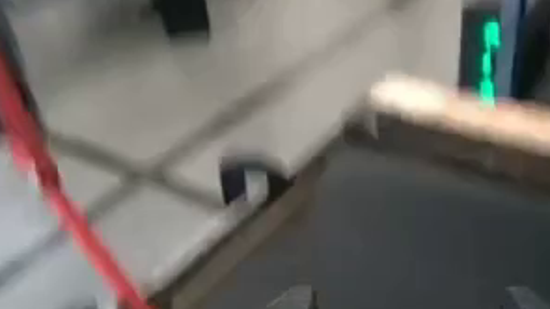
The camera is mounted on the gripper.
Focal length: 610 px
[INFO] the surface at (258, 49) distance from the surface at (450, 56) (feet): 3.5
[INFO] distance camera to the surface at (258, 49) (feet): 11.3
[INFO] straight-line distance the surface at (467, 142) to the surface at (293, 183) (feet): 0.8
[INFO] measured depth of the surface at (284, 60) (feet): 10.9
